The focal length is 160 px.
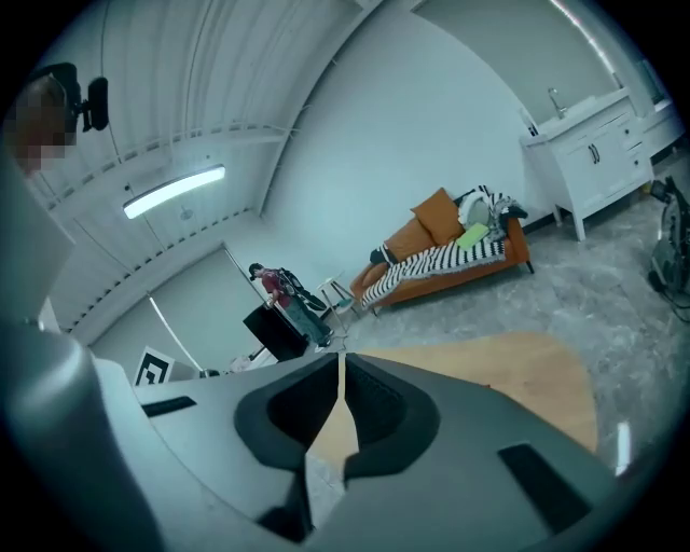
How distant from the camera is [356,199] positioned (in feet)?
6.89

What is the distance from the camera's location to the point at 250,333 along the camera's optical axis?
2.88 m

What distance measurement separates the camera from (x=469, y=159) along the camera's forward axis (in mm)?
1138

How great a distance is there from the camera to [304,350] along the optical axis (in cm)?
263.0

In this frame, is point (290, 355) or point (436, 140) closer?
point (436, 140)

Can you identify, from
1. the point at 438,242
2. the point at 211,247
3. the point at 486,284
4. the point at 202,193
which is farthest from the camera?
the point at 211,247

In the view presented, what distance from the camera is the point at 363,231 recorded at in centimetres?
229.0

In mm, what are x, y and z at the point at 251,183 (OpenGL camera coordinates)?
(-1727, 1694, -2673)

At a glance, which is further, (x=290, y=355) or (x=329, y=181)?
(x=290, y=355)

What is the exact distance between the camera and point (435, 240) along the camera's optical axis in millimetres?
1513

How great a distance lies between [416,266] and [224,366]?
355.4 centimetres

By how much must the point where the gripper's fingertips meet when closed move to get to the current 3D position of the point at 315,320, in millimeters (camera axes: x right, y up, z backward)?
(-407, -712, -2366)

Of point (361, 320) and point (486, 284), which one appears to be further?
point (361, 320)

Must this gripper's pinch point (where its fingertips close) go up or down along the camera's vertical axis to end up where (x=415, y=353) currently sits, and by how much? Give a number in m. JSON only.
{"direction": "down", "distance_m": 0.275}

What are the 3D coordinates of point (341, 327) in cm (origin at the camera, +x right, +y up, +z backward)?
(-0.9, -91.3, -260.5)

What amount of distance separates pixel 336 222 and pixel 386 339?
5.920ft

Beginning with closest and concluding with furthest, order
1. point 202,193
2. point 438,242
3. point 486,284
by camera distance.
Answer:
point 486,284 → point 438,242 → point 202,193

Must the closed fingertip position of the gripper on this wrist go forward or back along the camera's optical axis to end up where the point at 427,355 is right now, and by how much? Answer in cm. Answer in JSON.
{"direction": "forward", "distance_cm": 42.7}

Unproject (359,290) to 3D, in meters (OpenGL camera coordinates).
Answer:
(0.225, -0.236, -2.040)

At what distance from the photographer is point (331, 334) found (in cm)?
261.3

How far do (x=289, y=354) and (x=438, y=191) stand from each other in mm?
3120

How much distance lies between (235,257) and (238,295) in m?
0.79

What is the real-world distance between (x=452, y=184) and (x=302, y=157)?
2107mm

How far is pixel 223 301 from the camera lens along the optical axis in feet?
9.11

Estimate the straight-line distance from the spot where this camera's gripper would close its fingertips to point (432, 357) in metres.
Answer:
0.58

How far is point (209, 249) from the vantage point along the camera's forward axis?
2.81m

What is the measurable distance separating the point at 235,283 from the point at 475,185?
4.07 m
